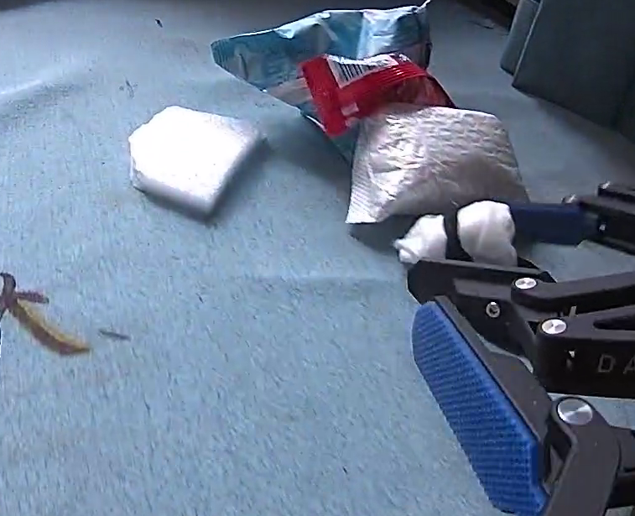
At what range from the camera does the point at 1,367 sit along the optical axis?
138 mm

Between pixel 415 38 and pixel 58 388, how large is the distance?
253 millimetres

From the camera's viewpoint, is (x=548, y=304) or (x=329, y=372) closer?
(x=548, y=304)

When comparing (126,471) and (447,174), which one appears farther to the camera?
(447,174)

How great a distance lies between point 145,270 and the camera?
0.185 meters

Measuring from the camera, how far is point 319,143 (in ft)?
0.912

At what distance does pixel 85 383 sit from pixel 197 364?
36mm

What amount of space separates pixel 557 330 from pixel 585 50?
0.366 meters

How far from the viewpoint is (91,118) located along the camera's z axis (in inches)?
9.56

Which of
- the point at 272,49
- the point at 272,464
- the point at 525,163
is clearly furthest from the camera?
the point at 525,163

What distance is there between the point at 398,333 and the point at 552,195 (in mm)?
174

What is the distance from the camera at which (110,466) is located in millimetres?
130

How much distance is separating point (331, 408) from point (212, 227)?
0.091 m

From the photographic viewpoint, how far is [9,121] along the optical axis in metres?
0.221

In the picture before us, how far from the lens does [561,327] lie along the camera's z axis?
13.3 cm

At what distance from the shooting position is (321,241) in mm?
223

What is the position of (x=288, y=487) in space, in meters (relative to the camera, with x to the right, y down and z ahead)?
(-0.006, 0.068, 0.143)

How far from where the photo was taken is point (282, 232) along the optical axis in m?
0.220

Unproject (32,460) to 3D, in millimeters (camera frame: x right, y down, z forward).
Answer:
(-76, 61, 123)

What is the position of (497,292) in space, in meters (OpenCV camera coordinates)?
(0.060, 0.013, 0.166)

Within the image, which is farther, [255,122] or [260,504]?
[255,122]

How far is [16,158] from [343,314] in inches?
6.36

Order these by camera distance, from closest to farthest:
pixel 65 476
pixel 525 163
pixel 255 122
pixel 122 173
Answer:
pixel 65 476, pixel 122 173, pixel 255 122, pixel 525 163
